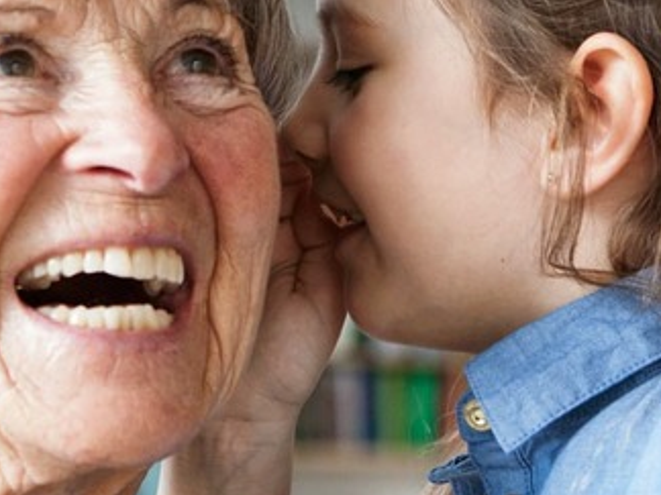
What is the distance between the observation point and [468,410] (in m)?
1.65

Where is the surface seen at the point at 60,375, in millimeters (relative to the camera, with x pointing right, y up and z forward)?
(-159, -76, 1272)

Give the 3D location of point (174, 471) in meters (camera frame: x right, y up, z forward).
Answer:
(-0.13, -0.18, 1.76)

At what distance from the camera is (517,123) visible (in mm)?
1623

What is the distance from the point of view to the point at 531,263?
1.64 metres

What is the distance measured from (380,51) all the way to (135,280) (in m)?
0.42

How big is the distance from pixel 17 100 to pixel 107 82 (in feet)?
0.19

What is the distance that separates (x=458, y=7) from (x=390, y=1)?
72 mm

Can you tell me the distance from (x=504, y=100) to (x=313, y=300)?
246 millimetres

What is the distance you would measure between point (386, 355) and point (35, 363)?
6101 millimetres

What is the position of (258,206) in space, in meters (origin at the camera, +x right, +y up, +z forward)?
(-0.05, 0.03, 1.39)

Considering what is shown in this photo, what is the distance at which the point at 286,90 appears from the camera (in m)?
1.64

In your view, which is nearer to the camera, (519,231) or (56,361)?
(56,361)

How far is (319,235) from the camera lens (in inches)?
69.5

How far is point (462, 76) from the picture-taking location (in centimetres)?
164

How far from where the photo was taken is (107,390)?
1.28 m

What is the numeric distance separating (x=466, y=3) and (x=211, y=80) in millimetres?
301

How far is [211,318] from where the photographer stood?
1357mm

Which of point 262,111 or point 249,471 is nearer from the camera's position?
point 262,111

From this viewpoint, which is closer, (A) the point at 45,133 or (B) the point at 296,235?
(A) the point at 45,133

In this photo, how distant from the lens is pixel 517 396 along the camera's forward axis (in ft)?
5.17
